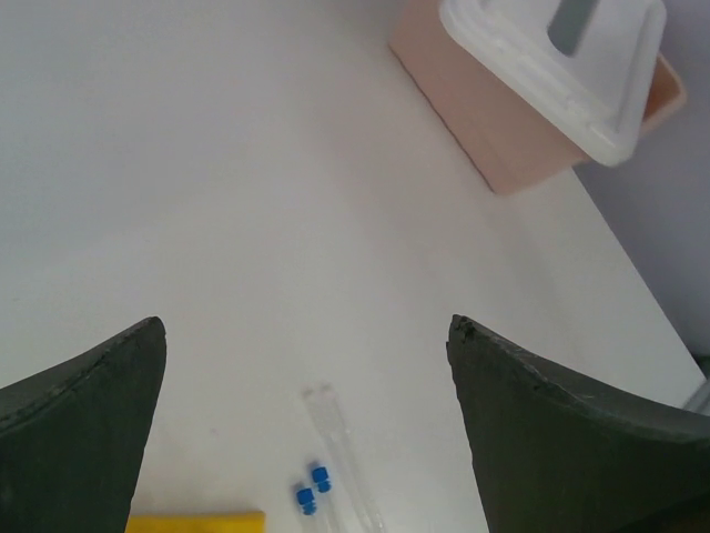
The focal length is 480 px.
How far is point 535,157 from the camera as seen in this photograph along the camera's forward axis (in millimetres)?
520

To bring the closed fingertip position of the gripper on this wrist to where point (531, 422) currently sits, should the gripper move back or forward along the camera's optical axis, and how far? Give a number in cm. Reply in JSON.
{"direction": "back", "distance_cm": 5.3}

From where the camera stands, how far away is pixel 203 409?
1.168ft

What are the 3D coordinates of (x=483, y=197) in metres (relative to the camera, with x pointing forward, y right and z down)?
(0.576, 0.149, -0.081)

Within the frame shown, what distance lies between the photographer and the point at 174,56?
45.0 cm

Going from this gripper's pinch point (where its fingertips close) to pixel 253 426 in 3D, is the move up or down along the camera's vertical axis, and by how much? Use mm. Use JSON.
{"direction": "down", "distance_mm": 108}

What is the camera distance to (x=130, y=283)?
1.185 feet

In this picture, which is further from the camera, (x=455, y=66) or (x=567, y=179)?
(x=567, y=179)

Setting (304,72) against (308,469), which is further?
(304,72)

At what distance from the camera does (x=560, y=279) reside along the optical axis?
23.16 inches

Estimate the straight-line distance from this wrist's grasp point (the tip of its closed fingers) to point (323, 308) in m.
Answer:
0.28

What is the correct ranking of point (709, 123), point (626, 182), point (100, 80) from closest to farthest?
point (100, 80) < point (709, 123) < point (626, 182)

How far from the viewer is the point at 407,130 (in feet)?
1.83

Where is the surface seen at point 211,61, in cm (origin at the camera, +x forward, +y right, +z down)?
(46.7, -14.5, -20.6)

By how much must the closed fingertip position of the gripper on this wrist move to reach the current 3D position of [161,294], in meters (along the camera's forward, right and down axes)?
(0.221, -0.140, 0.005)

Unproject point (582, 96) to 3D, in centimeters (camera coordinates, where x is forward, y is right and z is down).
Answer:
(43.3, 19.7, -14.8)

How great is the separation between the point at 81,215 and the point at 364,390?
27.8 cm

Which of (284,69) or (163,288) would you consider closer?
(163,288)

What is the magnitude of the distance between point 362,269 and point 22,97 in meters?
0.33

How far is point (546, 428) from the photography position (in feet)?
0.29

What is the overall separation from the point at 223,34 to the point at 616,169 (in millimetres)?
548

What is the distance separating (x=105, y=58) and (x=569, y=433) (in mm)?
479

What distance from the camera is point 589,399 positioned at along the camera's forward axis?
8.5 cm

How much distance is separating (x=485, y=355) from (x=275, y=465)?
0.973 feet

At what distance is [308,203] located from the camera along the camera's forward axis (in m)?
0.46

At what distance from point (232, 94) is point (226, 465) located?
342 mm

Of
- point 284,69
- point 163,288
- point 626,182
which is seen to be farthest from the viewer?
point 626,182
